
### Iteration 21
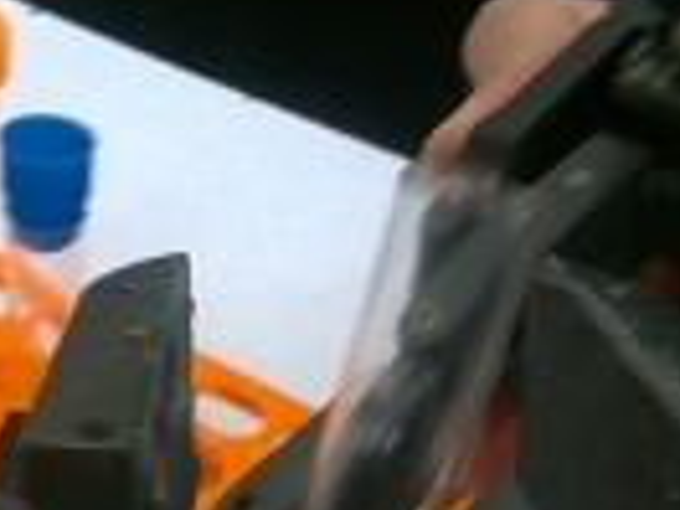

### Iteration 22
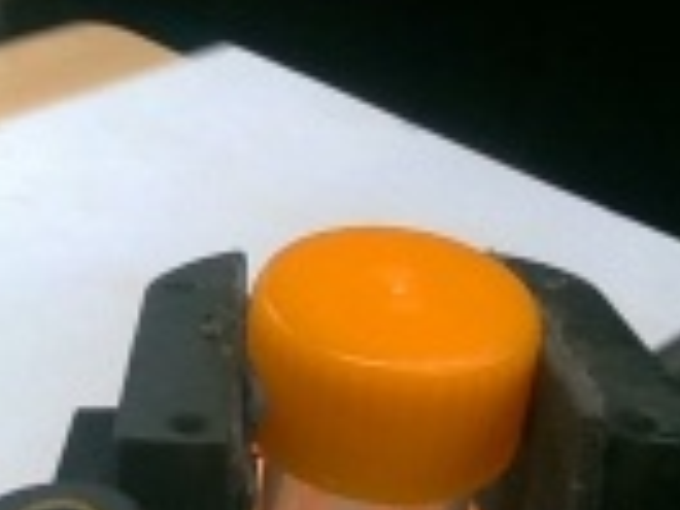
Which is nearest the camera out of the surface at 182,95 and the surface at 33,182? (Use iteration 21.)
That would be the surface at 33,182.
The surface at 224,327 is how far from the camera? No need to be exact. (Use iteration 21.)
0.37 meters.
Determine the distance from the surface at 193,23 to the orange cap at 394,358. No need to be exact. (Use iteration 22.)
Just about 1.51 meters.
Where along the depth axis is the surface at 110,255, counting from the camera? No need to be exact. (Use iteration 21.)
Roughly 0.39 meters from the viewpoint.
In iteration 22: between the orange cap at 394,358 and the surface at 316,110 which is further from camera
The more distant is the surface at 316,110.
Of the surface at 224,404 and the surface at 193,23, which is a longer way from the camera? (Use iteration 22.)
Looks like the surface at 193,23.
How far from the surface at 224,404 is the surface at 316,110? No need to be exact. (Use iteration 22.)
Approximately 0.54 meters.
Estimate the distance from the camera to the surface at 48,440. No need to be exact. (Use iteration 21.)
Roughly 0.07 meters from the viewpoint.
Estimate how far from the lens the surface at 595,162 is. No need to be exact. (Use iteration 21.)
The camera is 0.16 meters from the surface at 595,162.
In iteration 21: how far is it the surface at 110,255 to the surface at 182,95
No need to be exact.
The distance is about 0.15 meters.
